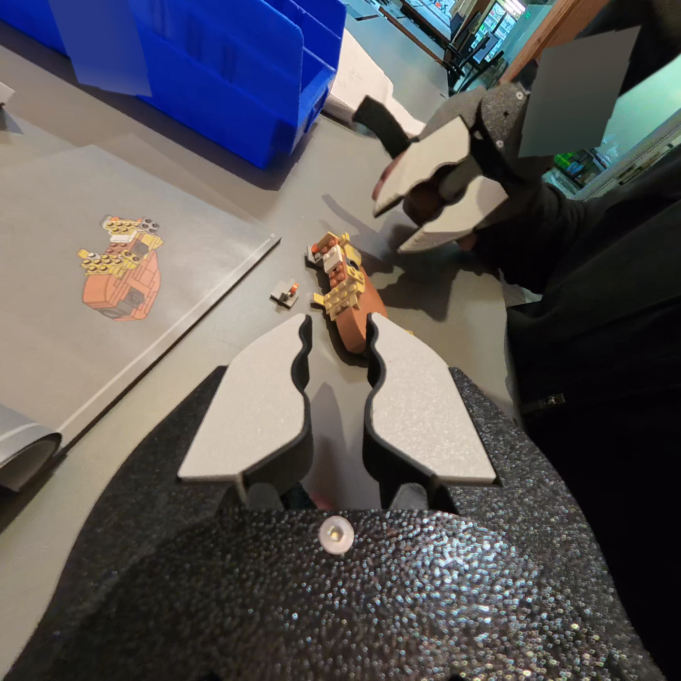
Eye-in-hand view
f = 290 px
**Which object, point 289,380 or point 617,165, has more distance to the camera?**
point 617,165

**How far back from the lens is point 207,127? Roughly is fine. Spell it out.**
twenty-four centimetres

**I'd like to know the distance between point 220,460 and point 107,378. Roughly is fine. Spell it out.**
ten centimetres

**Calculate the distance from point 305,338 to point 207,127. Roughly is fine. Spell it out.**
twenty-four centimetres

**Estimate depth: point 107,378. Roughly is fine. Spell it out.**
thirteen centimetres

